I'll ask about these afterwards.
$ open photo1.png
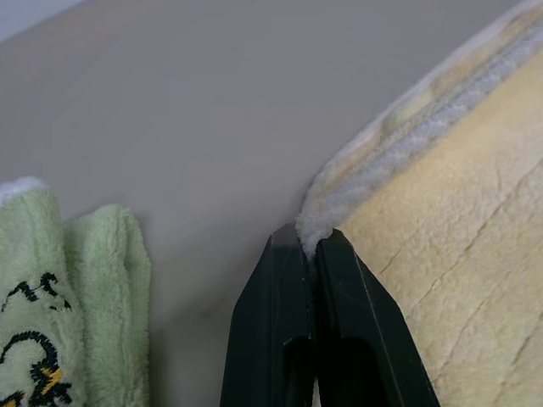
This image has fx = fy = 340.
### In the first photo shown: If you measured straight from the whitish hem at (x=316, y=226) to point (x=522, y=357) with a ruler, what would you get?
6.1 cm

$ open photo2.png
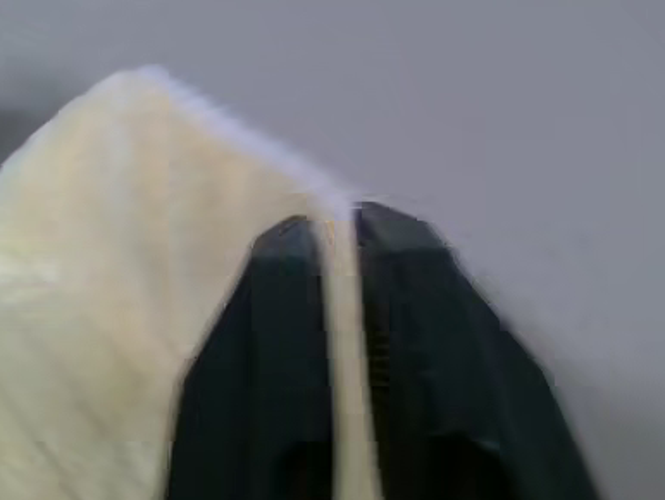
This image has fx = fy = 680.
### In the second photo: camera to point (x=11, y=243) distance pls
18.0 cm

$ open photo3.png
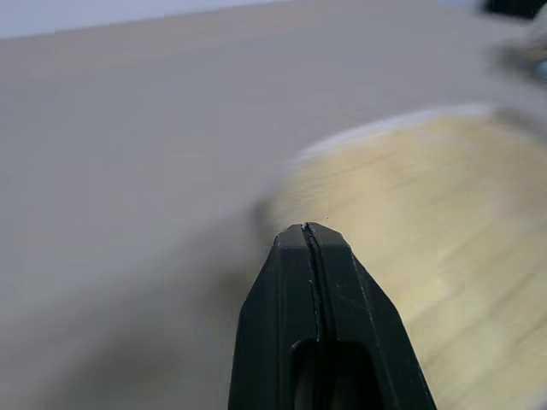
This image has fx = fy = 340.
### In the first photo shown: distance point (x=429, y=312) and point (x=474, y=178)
5.2 cm

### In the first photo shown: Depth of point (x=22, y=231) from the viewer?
12.6 cm

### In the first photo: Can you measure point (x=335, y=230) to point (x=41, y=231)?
11.3 cm

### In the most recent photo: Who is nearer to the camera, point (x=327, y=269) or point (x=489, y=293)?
point (x=327, y=269)

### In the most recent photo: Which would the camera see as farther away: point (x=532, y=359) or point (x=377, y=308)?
point (x=532, y=359)

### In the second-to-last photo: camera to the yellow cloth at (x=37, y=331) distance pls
16.3 cm

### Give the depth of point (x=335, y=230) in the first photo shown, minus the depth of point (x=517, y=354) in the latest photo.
-3.7 cm

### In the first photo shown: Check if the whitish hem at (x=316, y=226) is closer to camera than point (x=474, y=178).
yes

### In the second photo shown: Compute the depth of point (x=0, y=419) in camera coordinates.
14.9 cm

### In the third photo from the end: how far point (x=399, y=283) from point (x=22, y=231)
13.6 cm

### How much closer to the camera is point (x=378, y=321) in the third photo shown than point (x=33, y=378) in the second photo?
9.5 cm

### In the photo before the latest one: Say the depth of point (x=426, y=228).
9.0 cm

